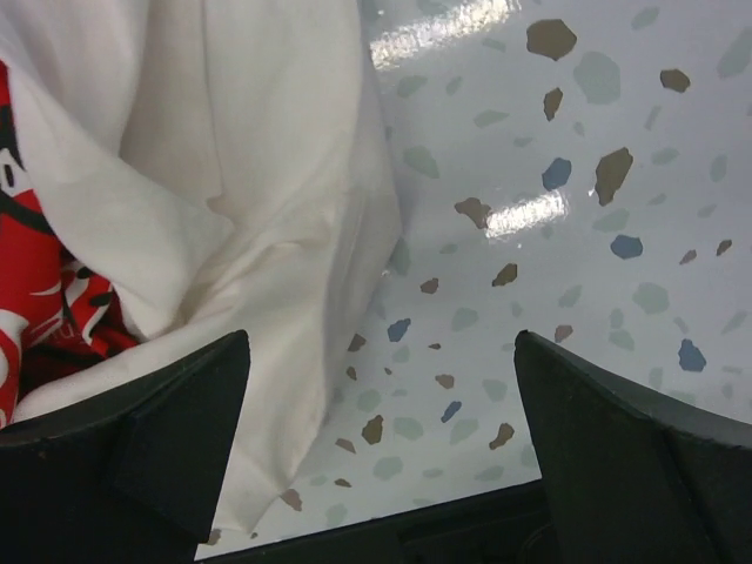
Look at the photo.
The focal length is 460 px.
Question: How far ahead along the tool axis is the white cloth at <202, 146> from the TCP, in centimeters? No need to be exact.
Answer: The white cloth at <202, 146>: 11 cm.

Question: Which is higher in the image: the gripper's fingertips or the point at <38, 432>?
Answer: The gripper's fingertips are higher in the image.

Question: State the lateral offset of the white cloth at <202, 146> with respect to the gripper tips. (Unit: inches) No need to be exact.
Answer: Close to 3 in left.

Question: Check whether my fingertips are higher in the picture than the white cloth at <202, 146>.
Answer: No.

